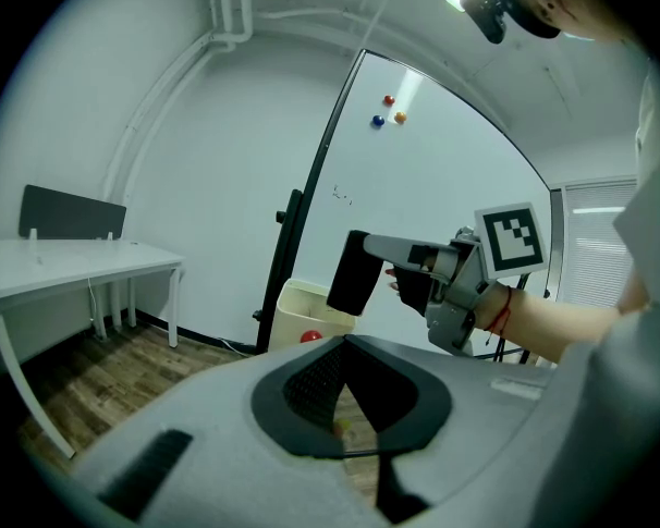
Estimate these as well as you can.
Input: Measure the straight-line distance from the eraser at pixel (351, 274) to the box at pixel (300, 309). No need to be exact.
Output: ~111 millimetres
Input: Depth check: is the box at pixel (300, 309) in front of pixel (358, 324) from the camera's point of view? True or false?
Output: True
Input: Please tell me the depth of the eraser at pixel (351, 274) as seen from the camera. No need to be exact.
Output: ~215 millimetres
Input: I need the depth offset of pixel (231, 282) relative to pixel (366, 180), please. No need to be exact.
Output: ~827 millimetres
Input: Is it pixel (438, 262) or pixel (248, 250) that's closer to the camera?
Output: Pixel (438, 262)
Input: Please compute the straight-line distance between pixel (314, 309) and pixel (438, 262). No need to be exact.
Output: ~198 millimetres
